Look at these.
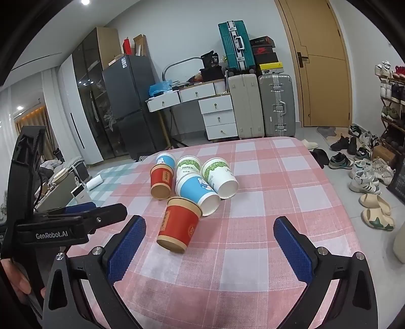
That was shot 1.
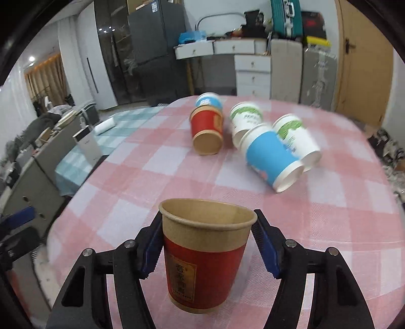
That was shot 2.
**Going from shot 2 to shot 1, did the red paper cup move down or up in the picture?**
Down.

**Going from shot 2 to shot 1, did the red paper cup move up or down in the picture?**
Down.

